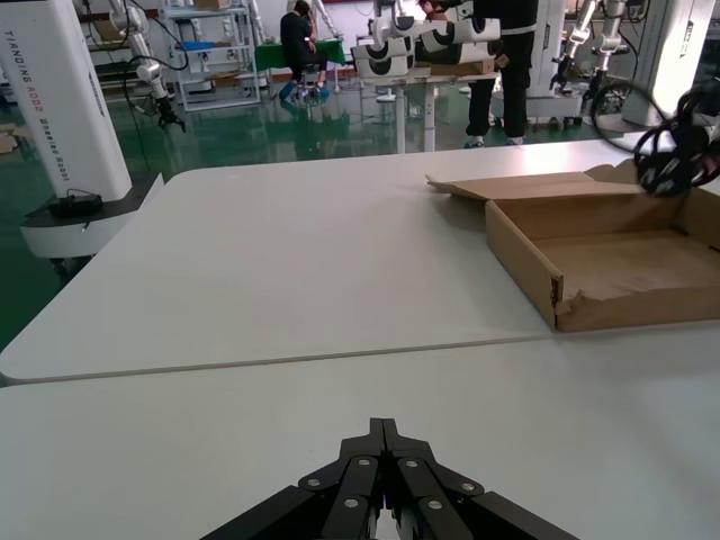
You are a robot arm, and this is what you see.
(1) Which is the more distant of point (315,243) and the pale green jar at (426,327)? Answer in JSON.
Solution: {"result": null}
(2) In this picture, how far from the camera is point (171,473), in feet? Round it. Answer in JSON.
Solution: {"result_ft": 1}
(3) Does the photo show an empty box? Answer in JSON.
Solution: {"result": true}
